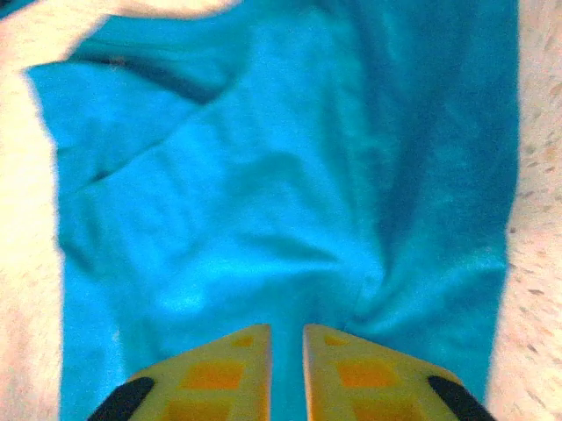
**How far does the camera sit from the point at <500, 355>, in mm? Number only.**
116

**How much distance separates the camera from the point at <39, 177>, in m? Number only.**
0.270

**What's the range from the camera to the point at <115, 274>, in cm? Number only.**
20.9

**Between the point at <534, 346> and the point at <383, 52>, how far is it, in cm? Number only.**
11.7

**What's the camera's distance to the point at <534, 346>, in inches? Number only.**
4.4

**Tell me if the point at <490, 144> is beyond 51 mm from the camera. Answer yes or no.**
Yes.

